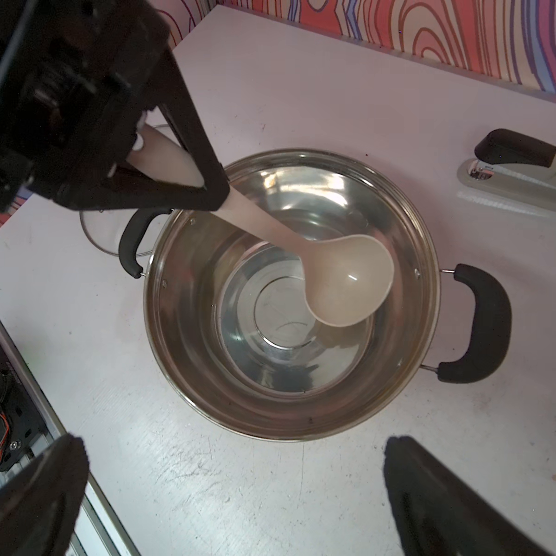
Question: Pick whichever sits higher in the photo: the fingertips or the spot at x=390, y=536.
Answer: the fingertips

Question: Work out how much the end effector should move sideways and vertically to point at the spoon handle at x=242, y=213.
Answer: left 0.1 cm and up 3.6 cm

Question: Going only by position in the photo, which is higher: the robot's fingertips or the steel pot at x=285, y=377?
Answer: the steel pot at x=285, y=377

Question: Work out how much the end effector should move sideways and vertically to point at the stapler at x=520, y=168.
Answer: right 30.4 cm and up 3.5 cm

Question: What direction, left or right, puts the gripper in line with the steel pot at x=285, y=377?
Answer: right

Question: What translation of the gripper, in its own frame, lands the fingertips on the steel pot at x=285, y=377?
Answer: right 4.9 cm, down 16.9 cm and forward 21.2 cm

